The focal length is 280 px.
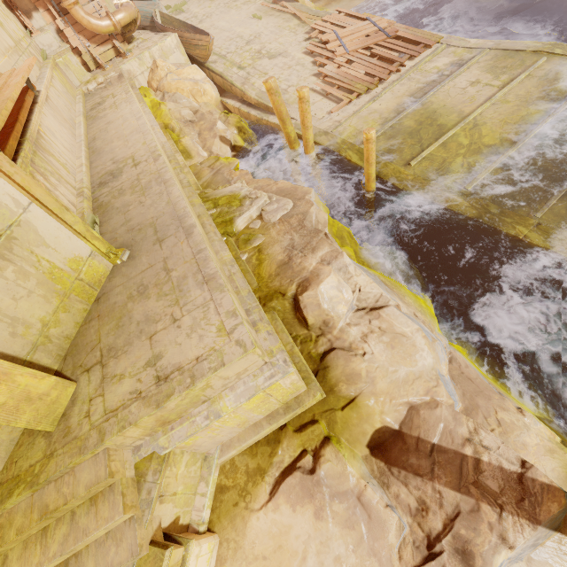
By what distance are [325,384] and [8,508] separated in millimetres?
3391

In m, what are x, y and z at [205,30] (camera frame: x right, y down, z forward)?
(-3.95, -12.89, 14.45)

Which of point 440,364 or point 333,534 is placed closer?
point 333,534

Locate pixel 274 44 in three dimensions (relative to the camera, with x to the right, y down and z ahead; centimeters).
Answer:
(-41, -1059, 1257)

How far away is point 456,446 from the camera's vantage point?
323 cm

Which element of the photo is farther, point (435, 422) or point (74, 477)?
point (435, 422)

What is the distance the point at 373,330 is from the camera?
4.19 meters

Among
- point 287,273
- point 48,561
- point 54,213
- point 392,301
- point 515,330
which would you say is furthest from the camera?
point 515,330

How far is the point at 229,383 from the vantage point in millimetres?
2928

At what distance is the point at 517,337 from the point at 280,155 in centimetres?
937

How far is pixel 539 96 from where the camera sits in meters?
7.77

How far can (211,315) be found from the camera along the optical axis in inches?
121

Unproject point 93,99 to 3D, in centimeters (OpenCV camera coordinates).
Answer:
(-651, -630, 971)

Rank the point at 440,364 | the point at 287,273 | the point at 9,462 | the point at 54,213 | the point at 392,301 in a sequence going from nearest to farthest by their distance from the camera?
the point at 9,462, the point at 54,213, the point at 440,364, the point at 392,301, the point at 287,273

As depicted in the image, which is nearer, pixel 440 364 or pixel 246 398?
pixel 246 398

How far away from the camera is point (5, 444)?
2822 millimetres

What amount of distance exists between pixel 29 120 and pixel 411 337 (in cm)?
766

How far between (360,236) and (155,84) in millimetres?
11146

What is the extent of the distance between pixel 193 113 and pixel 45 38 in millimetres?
5203

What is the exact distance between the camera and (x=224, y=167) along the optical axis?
25.9 feet

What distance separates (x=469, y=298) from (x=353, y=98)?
7.65 meters

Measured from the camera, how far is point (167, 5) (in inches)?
649

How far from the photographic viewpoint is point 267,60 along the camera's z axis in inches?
476
